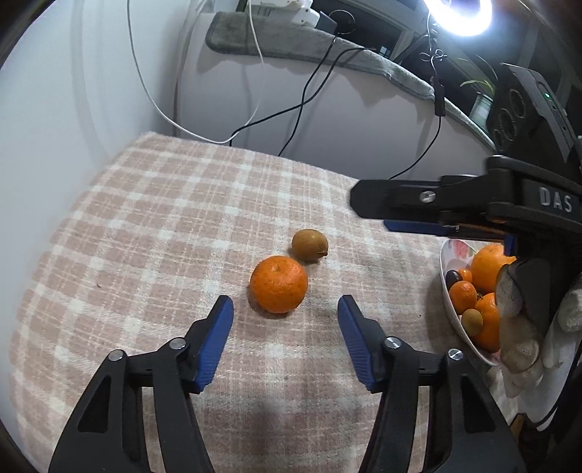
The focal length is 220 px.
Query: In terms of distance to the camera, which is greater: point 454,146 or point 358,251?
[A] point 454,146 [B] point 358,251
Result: A
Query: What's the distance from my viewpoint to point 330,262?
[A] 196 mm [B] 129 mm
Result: A
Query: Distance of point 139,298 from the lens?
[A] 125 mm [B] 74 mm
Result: A
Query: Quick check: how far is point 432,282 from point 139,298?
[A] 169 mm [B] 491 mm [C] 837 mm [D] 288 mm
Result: D
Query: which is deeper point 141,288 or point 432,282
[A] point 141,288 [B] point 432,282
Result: B
